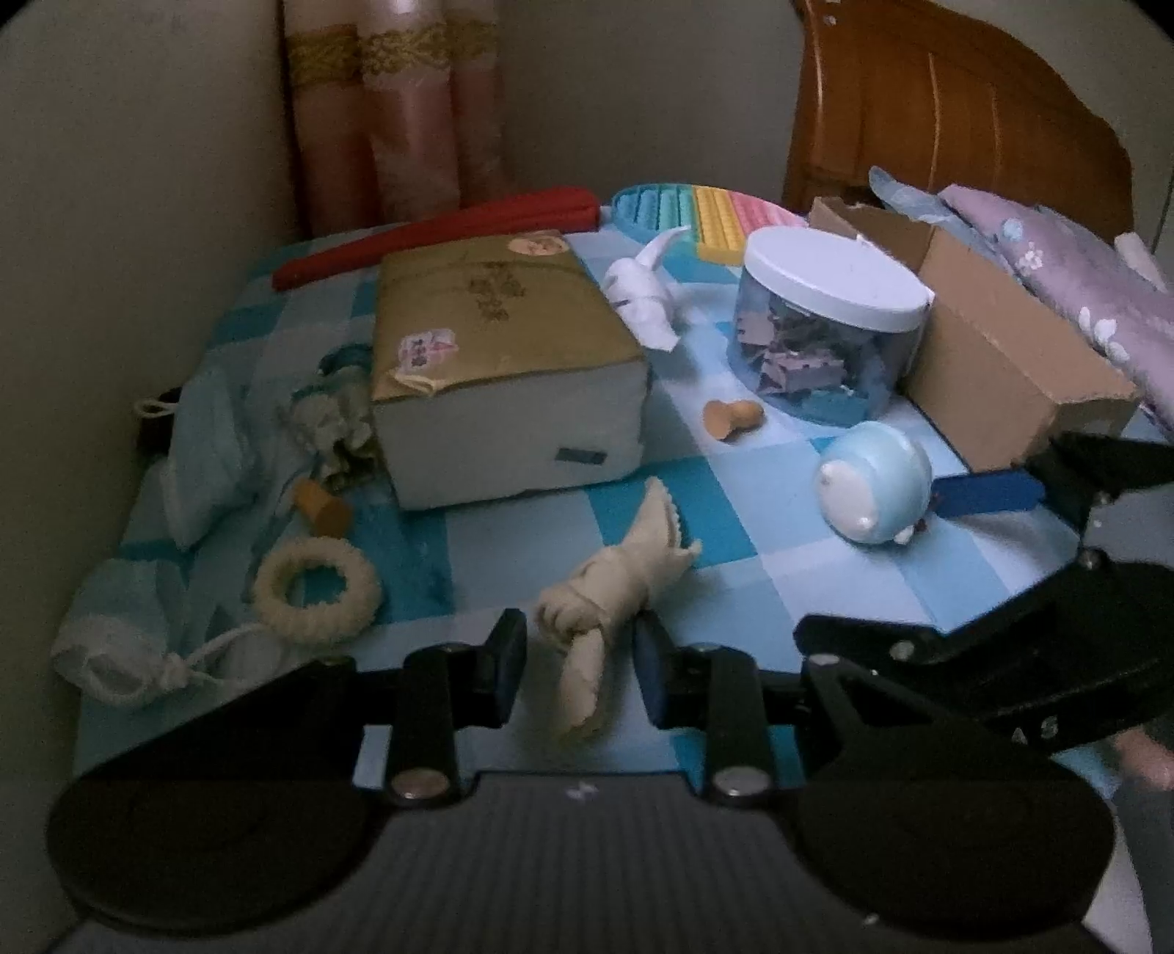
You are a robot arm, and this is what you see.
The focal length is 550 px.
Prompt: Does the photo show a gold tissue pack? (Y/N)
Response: Y

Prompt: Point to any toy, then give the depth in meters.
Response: (x=872, y=487), 0.173 meters

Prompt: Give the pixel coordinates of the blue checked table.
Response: (x=793, y=587)

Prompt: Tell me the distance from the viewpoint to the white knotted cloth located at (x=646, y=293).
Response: Approximately 0.278 meters

